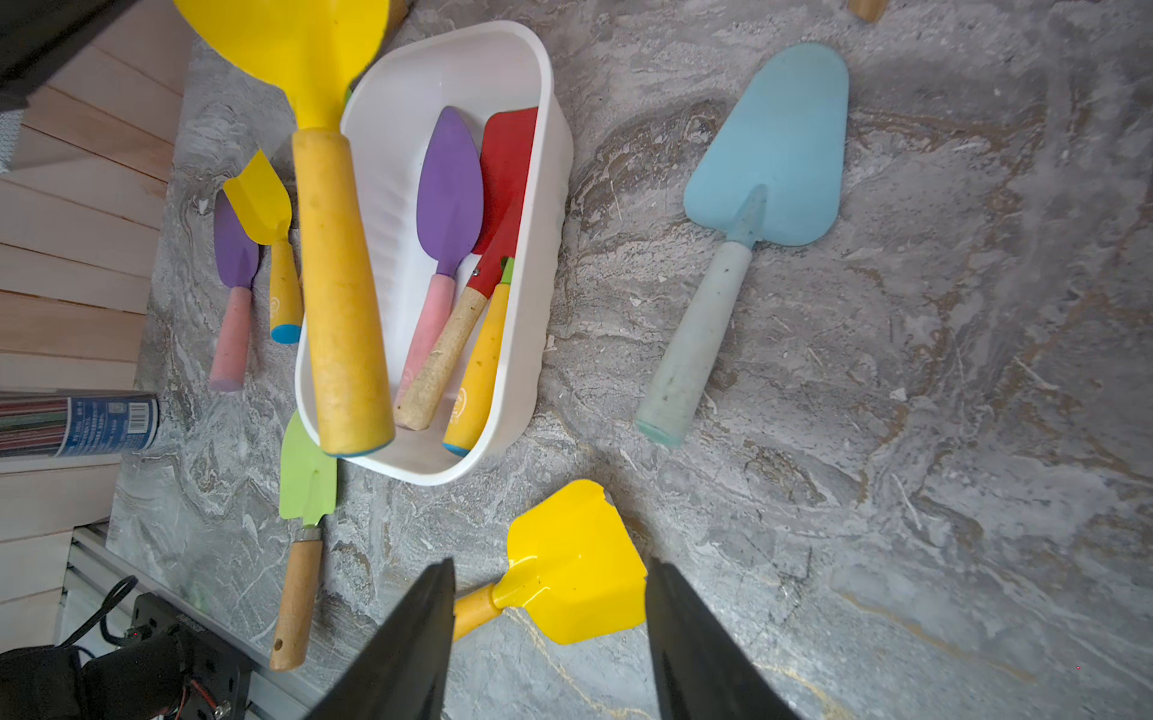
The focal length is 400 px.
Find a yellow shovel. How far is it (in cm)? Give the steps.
Location: (574, 578)
Edges: (549, 637), (553, 495)
Apparent size = √((553 - 549)² + (637 - 495)²) = 142 px
True size ≈ 7.8 cm
Depth = focal length × true size / apparent size = 400 × 7.8 / 142 = 22.0 cm
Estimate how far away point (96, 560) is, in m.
0.50
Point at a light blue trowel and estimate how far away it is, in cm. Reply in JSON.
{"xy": [762, 191], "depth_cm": 21.6}
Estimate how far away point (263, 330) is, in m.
0.40
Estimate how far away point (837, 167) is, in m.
0.20
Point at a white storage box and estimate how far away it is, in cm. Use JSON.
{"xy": [482, 68], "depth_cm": 27.5}
